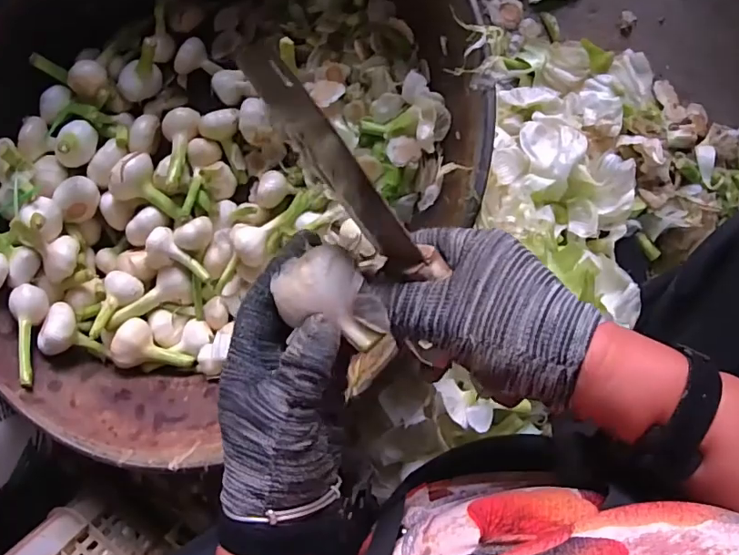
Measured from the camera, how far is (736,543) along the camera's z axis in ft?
0.557

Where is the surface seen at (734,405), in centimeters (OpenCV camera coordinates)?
(17.7, 5.8, 22.6)

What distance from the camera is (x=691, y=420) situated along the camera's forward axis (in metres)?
0.233

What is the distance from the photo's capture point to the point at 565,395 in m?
0.254

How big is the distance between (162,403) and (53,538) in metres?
0.231

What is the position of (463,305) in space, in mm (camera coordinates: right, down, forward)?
(44, 13, 259)

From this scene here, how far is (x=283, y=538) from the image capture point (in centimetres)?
27.7

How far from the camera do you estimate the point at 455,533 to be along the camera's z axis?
0.906ft

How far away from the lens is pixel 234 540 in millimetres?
277

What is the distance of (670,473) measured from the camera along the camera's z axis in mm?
238

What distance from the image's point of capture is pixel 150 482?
2.329ft

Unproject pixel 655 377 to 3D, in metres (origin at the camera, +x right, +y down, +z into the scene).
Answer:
(0.134, 0.045, 0.236)

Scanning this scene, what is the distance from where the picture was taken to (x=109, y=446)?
19.92 inches
